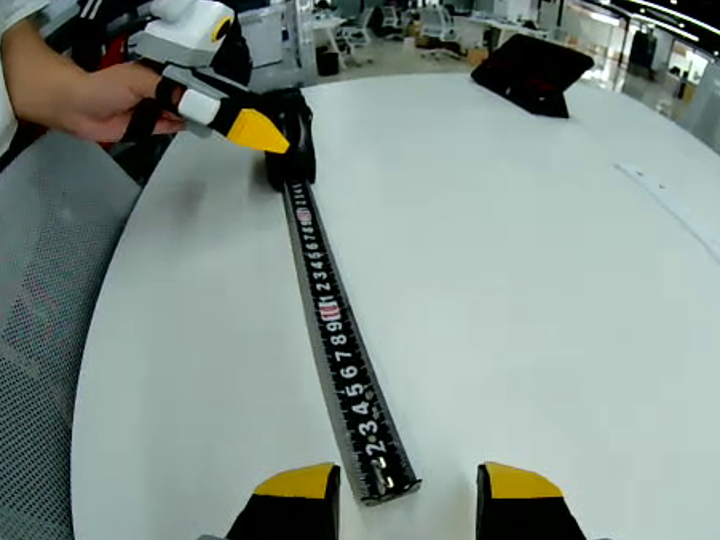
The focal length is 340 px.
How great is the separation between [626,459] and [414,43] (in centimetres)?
519.5

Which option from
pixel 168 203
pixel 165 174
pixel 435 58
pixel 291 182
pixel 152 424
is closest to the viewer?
pixel 152 424

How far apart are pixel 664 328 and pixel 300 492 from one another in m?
0.243

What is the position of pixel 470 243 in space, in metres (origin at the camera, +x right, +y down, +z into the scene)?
(0.078, -0.020, 0.232)

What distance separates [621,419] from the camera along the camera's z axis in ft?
0.420

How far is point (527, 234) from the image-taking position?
0.235 m

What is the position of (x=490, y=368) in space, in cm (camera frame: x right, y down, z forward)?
(6.8, 5.2, 16.3)

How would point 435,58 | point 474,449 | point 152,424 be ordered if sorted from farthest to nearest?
point 435,58, point 152,424, point 474,449

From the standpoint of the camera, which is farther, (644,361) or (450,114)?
(450,114)

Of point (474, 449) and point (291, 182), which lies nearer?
point (474, 449)

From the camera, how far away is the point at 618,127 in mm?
423

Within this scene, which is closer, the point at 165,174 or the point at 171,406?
the point at 171,406

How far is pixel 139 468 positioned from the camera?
0.445 feet

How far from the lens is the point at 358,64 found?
3511 millimetres

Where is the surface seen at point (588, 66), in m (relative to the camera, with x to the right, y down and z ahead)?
(0.331, -0.327, 0.362)

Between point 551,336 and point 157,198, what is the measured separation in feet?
1.352

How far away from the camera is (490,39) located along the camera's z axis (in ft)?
11.864

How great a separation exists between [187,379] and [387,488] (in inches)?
5.13

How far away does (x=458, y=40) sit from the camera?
380.1 centimetres

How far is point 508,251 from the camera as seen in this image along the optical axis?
22.3 centimetres

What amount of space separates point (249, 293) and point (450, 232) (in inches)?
5.86

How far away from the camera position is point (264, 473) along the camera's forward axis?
136 millimetres

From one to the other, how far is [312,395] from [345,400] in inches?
0.94
